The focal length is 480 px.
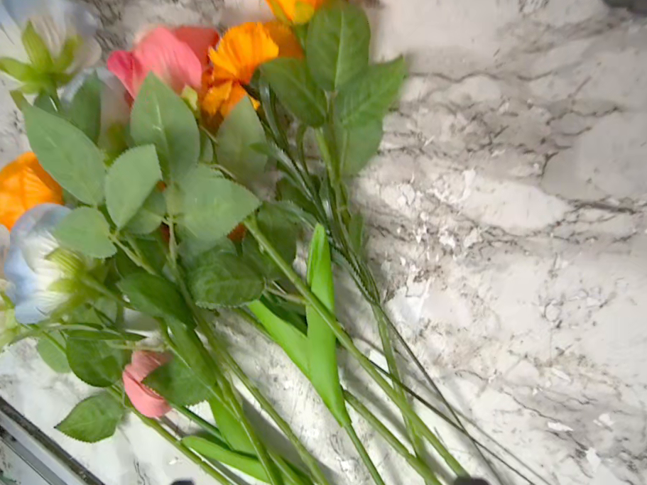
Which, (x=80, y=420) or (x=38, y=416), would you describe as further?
(x=38, y=416)

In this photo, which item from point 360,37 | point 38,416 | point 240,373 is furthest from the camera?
point 38,416

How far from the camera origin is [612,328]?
0.25m

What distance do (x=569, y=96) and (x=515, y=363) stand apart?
140mm

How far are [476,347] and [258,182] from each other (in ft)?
0.54

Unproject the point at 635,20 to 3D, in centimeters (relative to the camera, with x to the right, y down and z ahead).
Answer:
(16.4, -10.9, 25.3)

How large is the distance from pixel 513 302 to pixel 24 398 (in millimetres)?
396

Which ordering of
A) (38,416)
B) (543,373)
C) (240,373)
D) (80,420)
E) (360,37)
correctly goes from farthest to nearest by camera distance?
(38,416) → (80,420) → (240,373) → (360,37) → (543,373)

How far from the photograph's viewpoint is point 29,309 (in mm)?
323

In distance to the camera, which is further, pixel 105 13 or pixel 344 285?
pixel 105 13

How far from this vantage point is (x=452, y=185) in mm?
283

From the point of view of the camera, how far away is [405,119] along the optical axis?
294mm

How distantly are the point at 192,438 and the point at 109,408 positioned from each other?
3.04 inches

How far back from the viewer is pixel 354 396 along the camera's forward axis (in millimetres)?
284

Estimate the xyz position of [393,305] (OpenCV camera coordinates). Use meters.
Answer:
(0.042, 0.036, 0.292)

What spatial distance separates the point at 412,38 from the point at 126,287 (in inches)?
8.65

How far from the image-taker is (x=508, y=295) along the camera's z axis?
0.27m

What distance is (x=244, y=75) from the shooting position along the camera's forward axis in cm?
28.7

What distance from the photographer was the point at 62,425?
1.181 ft

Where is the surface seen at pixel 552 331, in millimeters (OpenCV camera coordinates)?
(123, 45, 261)

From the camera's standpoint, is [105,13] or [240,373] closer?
[240,373]

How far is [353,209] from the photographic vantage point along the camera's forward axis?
302 mm

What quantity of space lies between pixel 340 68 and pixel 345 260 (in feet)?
0.35
